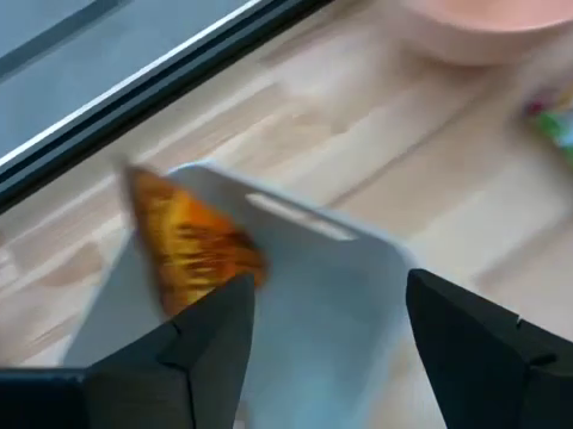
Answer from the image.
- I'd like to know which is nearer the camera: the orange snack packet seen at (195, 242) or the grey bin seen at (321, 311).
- the orange snack packet
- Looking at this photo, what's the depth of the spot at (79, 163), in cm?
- 29.3 cm
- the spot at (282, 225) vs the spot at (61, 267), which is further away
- the spot at (61, 267)
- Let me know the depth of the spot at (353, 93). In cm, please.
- 28.4 cm
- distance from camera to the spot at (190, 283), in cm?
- 17.9 cm
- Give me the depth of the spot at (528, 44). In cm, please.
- 21.9 cm
